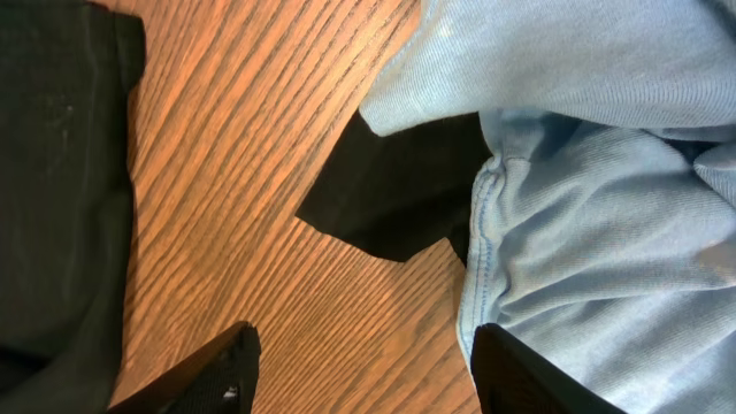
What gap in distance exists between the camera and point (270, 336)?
0.688ft

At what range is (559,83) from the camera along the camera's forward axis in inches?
3.50

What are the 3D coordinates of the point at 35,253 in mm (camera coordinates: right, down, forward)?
(-211, 31, 237)

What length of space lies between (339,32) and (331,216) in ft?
0.255

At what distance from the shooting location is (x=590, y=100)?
9.0 cm

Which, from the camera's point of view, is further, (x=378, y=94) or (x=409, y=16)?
(x=409, y=16)

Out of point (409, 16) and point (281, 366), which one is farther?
point (281, 366)

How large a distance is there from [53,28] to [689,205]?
0.287 m

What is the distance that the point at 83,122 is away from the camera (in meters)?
0.199

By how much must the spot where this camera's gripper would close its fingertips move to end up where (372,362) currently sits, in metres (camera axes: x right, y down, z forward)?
(0.004, 0.049, 0.104)

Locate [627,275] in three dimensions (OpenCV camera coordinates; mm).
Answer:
(95, 25, 134)

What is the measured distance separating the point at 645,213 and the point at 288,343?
0.177 meters

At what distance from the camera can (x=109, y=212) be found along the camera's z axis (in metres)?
0.212

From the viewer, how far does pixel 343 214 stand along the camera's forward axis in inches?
6.42

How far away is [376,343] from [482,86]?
5.68 inches

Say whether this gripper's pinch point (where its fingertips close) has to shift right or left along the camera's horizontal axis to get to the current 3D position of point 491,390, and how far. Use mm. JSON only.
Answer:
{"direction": "right", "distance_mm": 29}

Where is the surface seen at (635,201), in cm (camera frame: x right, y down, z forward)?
(9.1, -0.1, 12.4)

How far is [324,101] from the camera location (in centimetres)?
16.4

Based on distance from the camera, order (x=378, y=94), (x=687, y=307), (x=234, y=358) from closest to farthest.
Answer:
(x=234, y=358)
(x=378, y=94)
(x=687, y=307)

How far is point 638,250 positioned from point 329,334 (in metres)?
0.145

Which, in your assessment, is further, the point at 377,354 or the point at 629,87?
the point at 377,354

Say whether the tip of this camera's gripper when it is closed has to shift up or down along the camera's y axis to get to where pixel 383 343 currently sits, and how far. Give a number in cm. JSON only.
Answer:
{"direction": "down", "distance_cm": 3.6}

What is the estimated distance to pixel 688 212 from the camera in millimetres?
122

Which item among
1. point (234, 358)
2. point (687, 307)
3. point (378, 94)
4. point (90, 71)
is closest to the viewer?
point (234, 358)

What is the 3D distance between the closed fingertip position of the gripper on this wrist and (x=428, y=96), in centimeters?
6.7

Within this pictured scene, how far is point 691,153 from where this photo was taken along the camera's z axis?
124 millimetres

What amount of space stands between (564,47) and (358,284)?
0.443 ft
